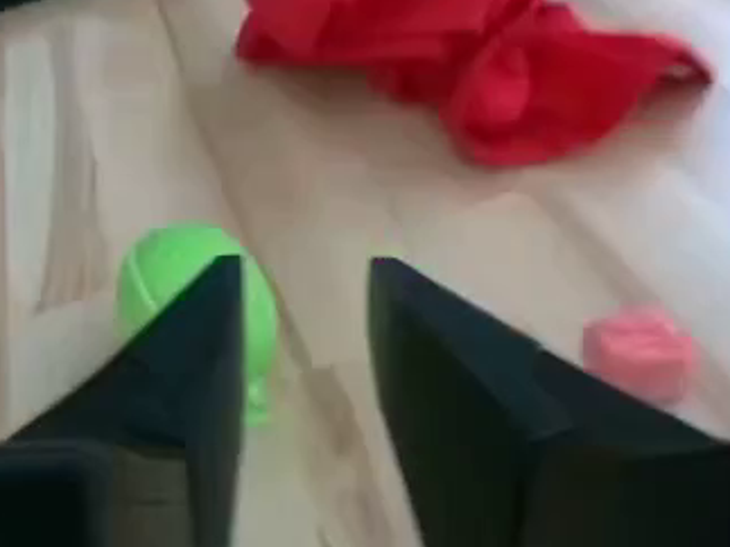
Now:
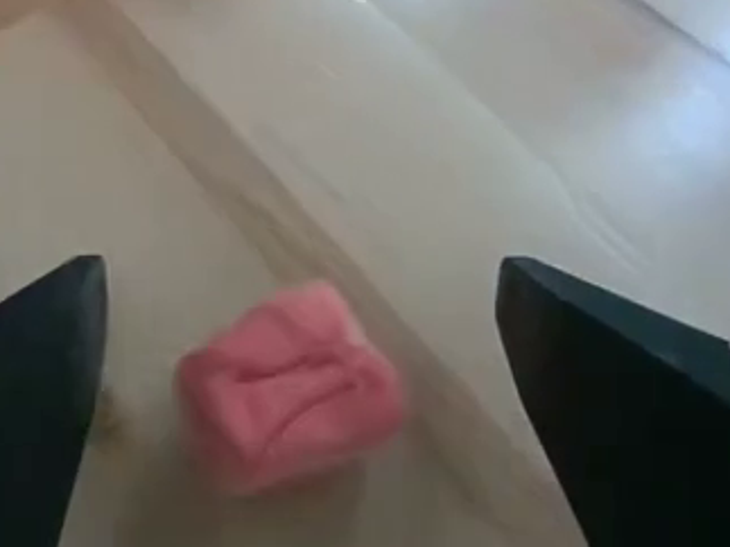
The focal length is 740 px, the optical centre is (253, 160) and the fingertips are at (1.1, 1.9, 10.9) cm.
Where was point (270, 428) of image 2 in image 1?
[629, 350]
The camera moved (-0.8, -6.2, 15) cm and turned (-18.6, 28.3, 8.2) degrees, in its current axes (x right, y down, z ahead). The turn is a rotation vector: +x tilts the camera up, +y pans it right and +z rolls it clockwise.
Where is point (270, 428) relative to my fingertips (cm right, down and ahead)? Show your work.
In image 1: (629, 350)
Lens distortion: small
Without the rotation = (629, 350) rotated by (18.6, -28.3, -8.2) degrees = (234, 71)
Parallax in y = 71 − 428 = -357 px
Pixels from centre = 71 − 160 = -89 px
Depth = (focal length × move down − pixels from centre × move ahead) ÷ parallax = (740 × (-6.2) − (-89) × 15) ÷ (-357) = (-4588 − (-1335)) ÷ (-357) = -3253 ÷ (-357) = 9.1 cm
Right of the camera = (x − centre x) × depth ÷ focal length = (270 − 253) × 9.1 ÷ 740 = 0.2 cm
Down from the camera = (y − centre y) × depth ÷ focal length = (428 − 160) × 9.1 ÷ 740 = 3.3 cm
Offset = (right, down, depth) − fingertips = (0.2, 3.3, 9.1) − (1.1, 1.9, 10.9) = (-0.9, 1.4, -1.8) cm
Between the fingers? yes
